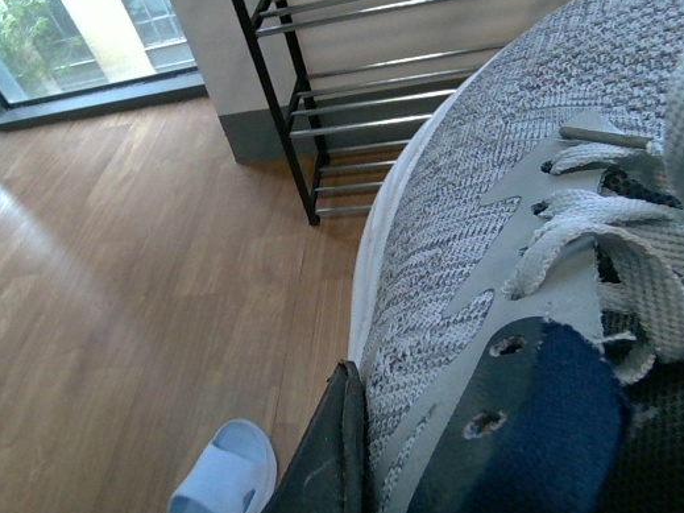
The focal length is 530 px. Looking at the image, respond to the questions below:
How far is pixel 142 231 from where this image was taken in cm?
103.1

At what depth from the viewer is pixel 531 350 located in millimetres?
62

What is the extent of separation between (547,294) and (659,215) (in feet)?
0.070

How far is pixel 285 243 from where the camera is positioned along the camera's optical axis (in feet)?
2.950

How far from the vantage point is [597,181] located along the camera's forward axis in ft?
0.293

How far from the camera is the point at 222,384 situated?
2.371ft

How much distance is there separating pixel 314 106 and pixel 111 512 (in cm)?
65.0

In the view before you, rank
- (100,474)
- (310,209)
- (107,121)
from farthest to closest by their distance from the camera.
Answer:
1. (107,121)
2. (310,209)
3. (100,474)

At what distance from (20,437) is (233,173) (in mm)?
623

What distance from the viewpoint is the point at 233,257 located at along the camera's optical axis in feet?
2.974

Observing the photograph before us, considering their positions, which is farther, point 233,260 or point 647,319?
point 233,260

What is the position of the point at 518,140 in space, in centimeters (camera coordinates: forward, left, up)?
(11.4, -3.7, 2.4)

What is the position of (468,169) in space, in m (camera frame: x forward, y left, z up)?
(0.115, -0.027, 0.019)

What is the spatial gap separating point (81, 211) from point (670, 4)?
1.209 metres

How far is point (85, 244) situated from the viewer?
1044mm

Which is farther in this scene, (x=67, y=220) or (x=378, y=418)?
(x=67, y=220)

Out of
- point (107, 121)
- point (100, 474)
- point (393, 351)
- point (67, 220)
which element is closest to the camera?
point (393, 351)

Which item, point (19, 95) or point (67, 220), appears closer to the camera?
point (67, 220)

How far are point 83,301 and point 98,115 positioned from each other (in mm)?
801

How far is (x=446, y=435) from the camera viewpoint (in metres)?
0.061

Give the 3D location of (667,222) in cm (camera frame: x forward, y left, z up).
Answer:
(7.8, -4.7, 0.5)

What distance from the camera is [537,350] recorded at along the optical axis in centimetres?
6.1

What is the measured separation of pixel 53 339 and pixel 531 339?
3.165 feet
